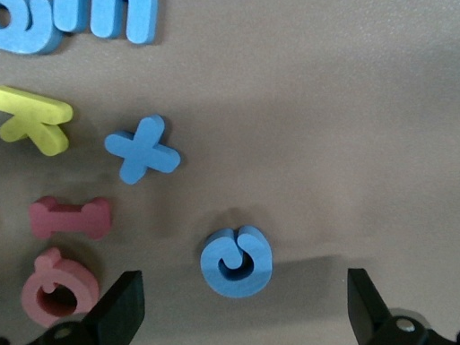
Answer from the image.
Input: right shift needed to reach the yellow letter near (29, 117)? True or false?
Output: false
Input: Need depth of the yellow letter near (29, 117) from the camera. I need it in m.
Output: 0.14
Input: Vertical offset of the yellow letter near (29, 117) w.r.t. gripper axis, end-effector frame. I need it in m.
Output: 0.08 up
